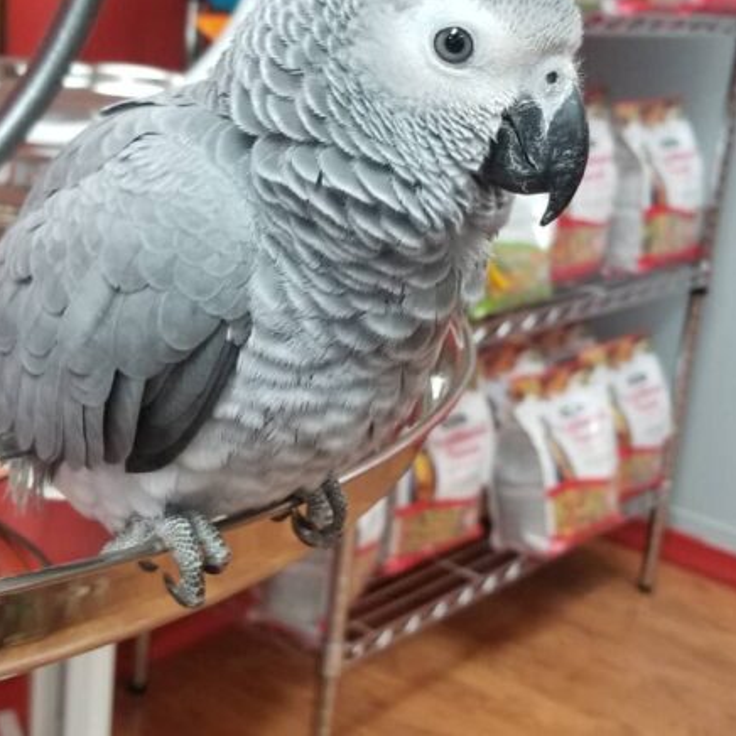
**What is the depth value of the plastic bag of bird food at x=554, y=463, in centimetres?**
247.6

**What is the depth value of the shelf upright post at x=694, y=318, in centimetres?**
273.5

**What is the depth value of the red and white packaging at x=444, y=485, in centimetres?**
237.1

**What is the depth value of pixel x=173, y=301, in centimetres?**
144.3

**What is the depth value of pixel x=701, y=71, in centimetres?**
277.2

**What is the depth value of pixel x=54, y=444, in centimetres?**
150.1

